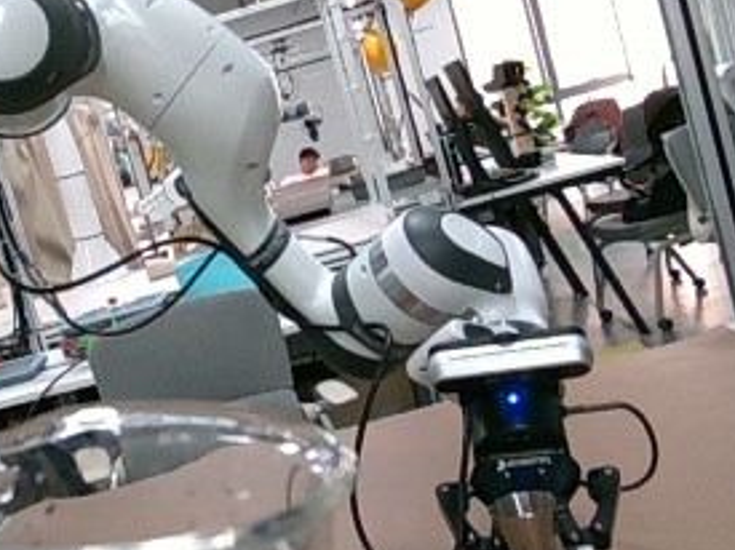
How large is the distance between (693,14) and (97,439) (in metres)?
1.388

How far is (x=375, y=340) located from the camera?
2.994ft

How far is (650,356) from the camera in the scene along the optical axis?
4.678 ft

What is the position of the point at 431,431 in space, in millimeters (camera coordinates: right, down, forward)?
(78, 200, 1347)

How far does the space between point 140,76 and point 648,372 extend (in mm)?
828

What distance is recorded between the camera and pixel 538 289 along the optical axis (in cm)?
88.4

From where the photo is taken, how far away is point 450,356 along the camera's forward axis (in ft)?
2.574

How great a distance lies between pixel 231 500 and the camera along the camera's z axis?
12.9cm

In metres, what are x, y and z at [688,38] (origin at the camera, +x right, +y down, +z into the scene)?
(0.407, -0.305, 1.394)

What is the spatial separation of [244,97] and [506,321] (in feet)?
0.895

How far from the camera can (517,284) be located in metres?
0.875

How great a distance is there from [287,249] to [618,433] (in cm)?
47.4

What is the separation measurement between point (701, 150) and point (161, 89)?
0.863 m

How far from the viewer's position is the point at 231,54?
81.3 centimetres

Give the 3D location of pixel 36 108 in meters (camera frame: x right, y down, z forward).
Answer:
(-0.244, -0.123, 0.736)

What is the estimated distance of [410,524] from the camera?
106.5 cm

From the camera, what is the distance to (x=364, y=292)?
0.898m
